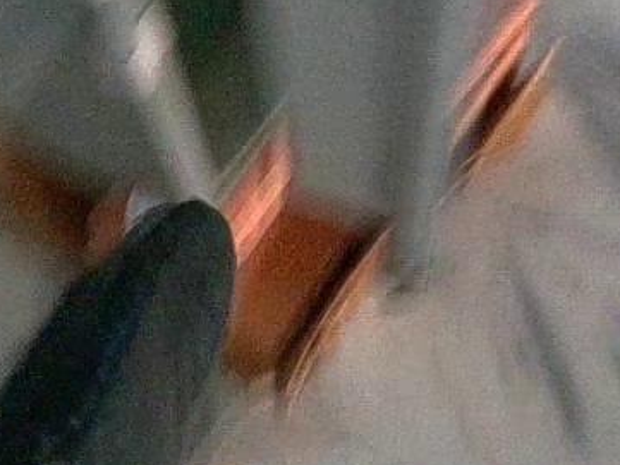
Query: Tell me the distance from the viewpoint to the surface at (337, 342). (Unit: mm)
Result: 823 mm.
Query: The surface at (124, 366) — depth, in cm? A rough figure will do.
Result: I'd estimate 7 cm.
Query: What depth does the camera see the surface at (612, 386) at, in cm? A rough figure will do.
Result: 78 cm or so.
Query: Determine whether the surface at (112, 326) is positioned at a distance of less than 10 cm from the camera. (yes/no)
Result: yes
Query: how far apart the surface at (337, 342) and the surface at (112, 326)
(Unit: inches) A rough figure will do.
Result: ~30 in
